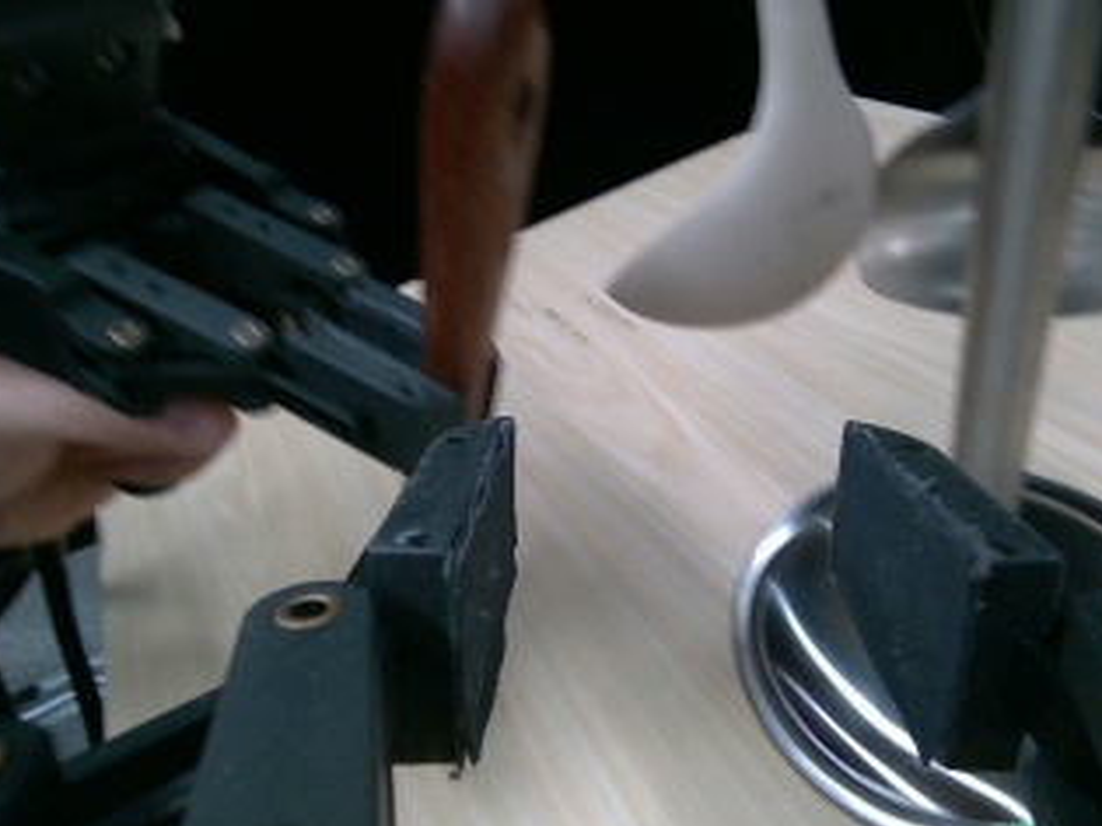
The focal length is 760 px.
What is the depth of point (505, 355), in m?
0.420
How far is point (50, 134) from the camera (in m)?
0.169
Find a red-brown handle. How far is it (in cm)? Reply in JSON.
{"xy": [491, 36], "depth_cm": 11.2}
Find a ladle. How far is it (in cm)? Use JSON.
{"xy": [764, 239], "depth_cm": 18.6}
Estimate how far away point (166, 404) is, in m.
0.169
